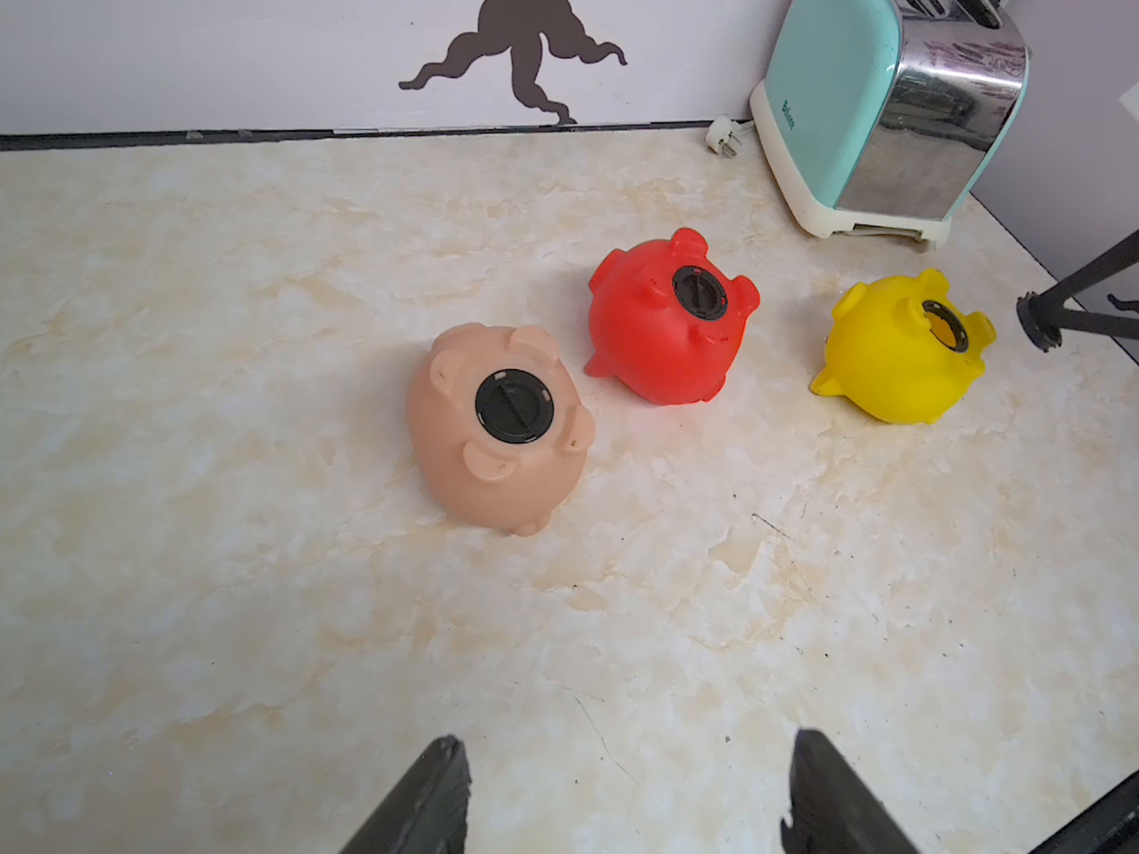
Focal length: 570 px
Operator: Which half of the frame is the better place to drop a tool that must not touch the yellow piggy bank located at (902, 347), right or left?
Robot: left
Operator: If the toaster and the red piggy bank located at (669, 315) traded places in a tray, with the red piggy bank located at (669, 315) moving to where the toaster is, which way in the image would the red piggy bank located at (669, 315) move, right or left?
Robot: right
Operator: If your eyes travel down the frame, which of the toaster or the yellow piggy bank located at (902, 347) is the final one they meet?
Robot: the yellow piggy bank
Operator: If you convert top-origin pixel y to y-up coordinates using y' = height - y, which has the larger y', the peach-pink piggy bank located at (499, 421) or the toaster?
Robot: the toaster
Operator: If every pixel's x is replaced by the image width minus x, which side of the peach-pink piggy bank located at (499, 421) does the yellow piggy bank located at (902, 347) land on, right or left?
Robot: left
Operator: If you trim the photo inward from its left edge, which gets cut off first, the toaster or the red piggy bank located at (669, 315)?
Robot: the red piggy bank
